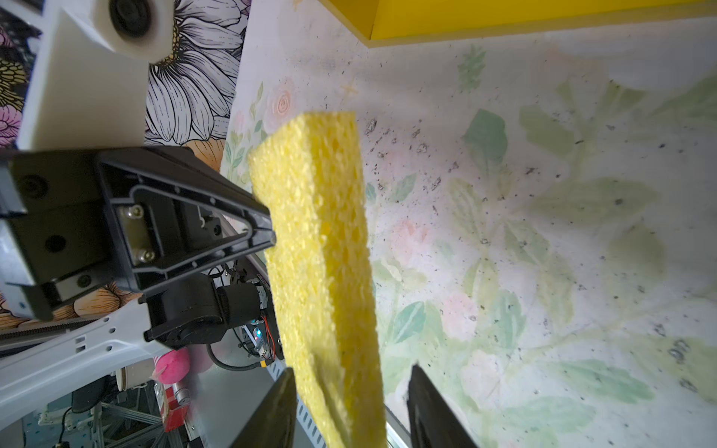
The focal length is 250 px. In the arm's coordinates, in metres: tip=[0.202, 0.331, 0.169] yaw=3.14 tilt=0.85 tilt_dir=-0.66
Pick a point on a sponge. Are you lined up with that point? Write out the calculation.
Sponge: at (304, 165)
Going straight down, the gripper lands at: (348, 381)
Error right in the image ≈ 0.009 m (measured in the arm's xy plane; from this camera angle, the point appears left of the landing spot)
Error up in the image ≈ 0.069 m
Image right, in the arm's axes = (cos(yaw), sin(yaw)) = (cos(3.14), sin(3.14)) = (-1.000, 0.002)
Image up, in the arm's axes = (-sin(yaw), cos(yaw)) = (-0.002, -1.000)
Move = error right * image right + error up * image up = 0.009 * (-1.000, 0.002) + 0.069 * (-0.002, -1.000) = (-0.009, -0.069) m
Goal = tip + move = (0.202, 0.331) + (-0.009, -0.069) = (0.193, 0.262) m
Distance to move = sqrt((-0.009)^2 + (-0.069)^2) = 0.070 m
Lined up (within 0.02 m)? 0.070 >= 0.02, so no
